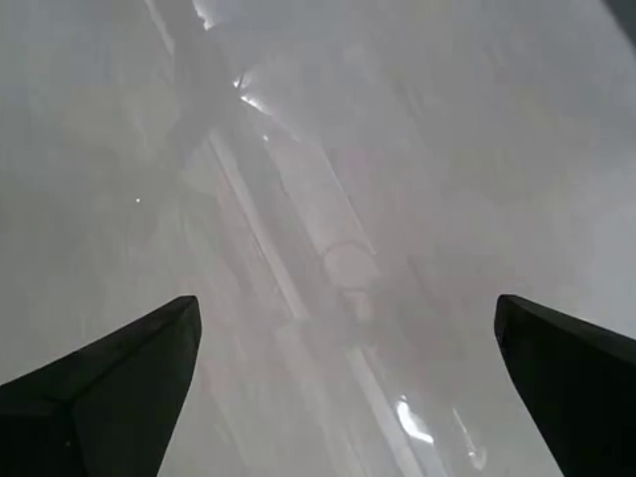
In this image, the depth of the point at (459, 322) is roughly 24 cm.
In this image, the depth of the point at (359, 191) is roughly 26 cm.
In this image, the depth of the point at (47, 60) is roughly 31 cm.
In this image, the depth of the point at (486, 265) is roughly 24 cm.
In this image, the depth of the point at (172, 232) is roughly 28 cm.
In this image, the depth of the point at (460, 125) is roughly 25 cm.
